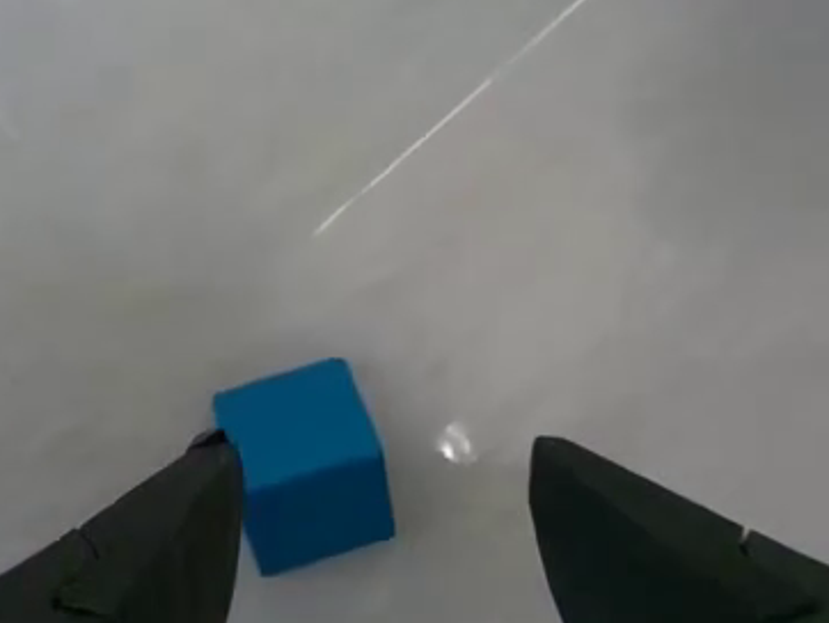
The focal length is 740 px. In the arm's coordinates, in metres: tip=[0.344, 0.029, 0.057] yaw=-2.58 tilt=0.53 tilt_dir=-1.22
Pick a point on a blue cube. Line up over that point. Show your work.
Blue cube: at (305, 463)
Going straight down, the gripper lands at: (354, 465)
Offset right in the image ≈ -0.009 m
Offset up in the image ≈ 0.000 m
Image right, in the arm's axes = (cos(yaw), sin(yaw)) = (cos(-2.58), sin(-2.58)) = (-0.846, -0.533)
Image up, in the arm's axes = (-sin(yaw), cos(yaw)) = (0.533, -0.846)
Move = offset right × image right + offset up × image up = -0.009 × (-0.846, -0.533) + 0.000 × (0.533, -0.846) = (0.008, 0.005) m
New position = tip + move = (0.344, 0.029) + (0.008, 0.005) = (0.352, 0.034) m
Distance to move = √(0.008² + 0.005²) = 0.009 m
Already lined up (within 0.02 m)? 0.009 < 0.02, so yes
